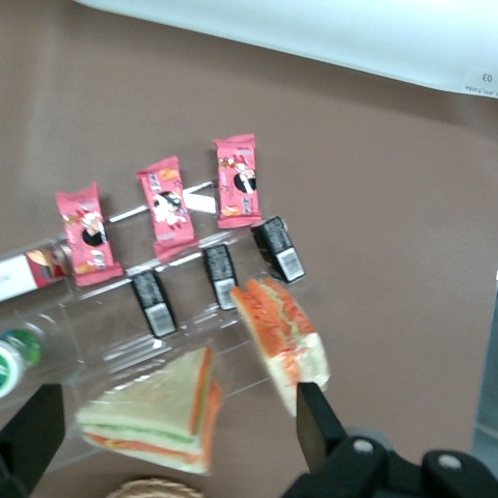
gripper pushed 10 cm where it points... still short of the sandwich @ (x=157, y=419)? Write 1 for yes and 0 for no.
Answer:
1
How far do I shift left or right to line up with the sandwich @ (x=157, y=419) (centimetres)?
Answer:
Close to 3.5 cm to the left.
